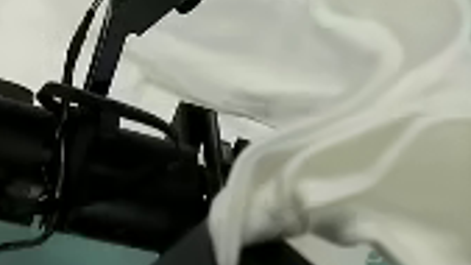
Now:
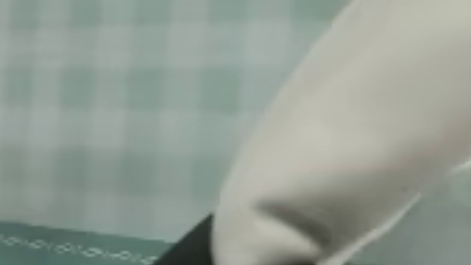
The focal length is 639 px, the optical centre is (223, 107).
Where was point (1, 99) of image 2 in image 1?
out of view
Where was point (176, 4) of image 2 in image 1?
out of view
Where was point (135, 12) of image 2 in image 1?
out of view
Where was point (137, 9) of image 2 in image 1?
out of view
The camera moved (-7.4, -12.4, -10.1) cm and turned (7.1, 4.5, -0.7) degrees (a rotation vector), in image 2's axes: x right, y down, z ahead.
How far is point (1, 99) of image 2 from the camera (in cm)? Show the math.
Same point in image 1: out of view, so can't triangulate
Depth by eye ≈ 67.5 cm
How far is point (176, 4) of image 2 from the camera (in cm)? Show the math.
Same point in image 1: out of view, so can't triangulate
Depth by eye ≈ 57.9 cm
